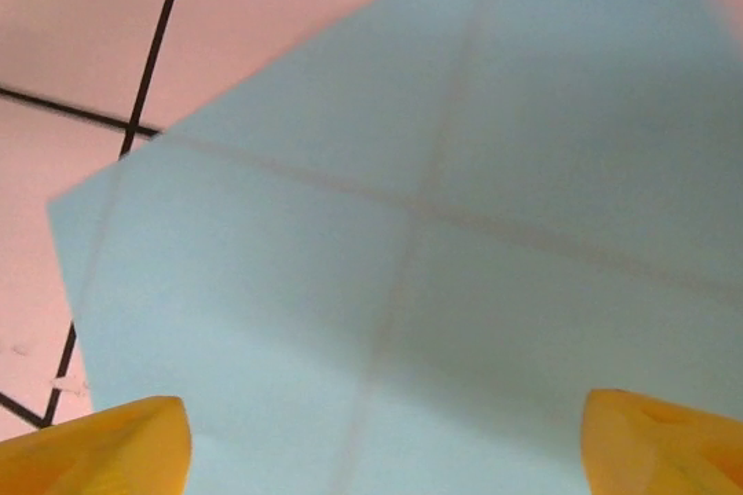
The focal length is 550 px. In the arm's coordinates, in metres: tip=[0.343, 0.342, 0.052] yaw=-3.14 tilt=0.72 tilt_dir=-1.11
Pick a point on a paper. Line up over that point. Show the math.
Paper: at (513, 194)
Spot straight below the gripper: (441, 391)
Offset right in the picture: about 0.020 m
Offset up in the picture: about 0.046 m
Picture right, in the arm's axes = (cos(yaw), sin(yaw)) = (cos(-3.14), sin(-3.14)) = (-1.000, -0.002)
Picture up, in the arm's axes = (-sin(yaw), cos(yaw)) = (0.002, -1.000)
Move = offset right * picture right + offset up * picture up = 0.020 * (-1.000, -0.002) + 0.046 * (0.002, -1.000) = (-0.020, -0.046) m
Target = tip + move = (0.343, 0.342) + (-0.020, -0.046) = (0.323, 0.296) m
Distance to move = sqrt((-0.020)^2 + (-0.046)^2) = 0.050 m
Lined up before moving (within 0.02 m)? 0.050 >= 0.02, so no
